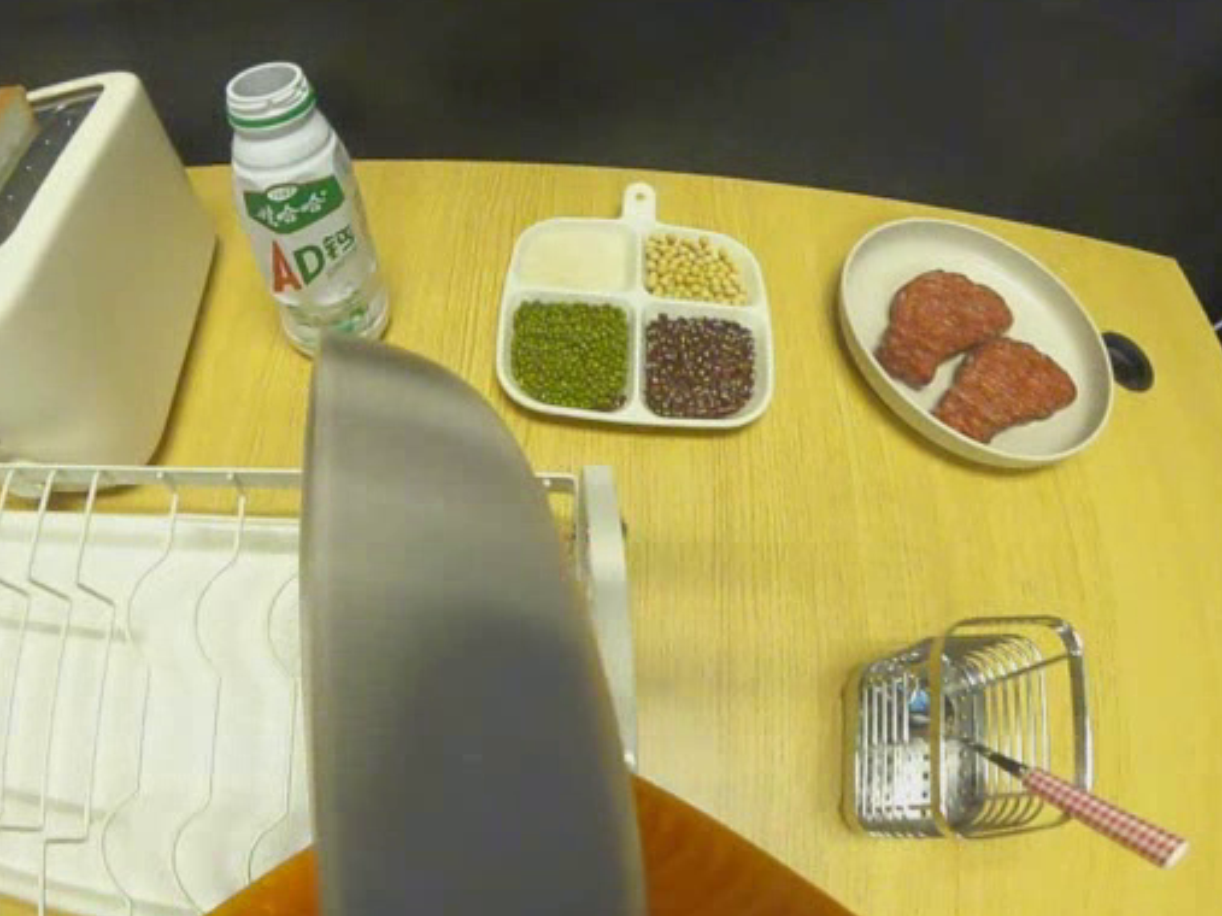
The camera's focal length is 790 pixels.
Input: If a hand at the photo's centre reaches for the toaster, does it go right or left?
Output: Left
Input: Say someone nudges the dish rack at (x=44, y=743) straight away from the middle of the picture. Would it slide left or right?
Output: Left
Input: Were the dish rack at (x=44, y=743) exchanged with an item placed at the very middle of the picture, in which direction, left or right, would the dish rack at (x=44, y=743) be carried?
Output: Right
